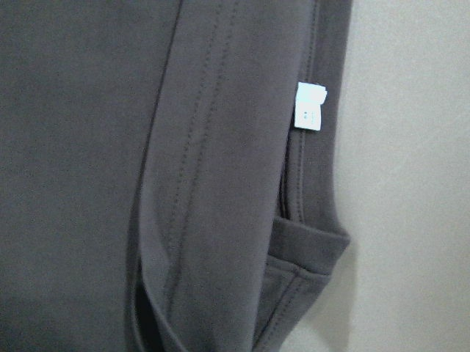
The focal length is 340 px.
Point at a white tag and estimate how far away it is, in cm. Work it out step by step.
Location: (310, 106)
Endpoints: (306, 129), (313, 84)
Size in the image = sqrt((313 - 306)^2 + (129 - 84)^2) = 46 px
Real size: about 1.9 cm
Depth = focal length * real size / size in the image = 340 * 1.9 / 46 = 14.0 cm
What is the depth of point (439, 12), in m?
0.153
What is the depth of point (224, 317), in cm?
13.5
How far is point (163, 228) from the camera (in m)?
0.134
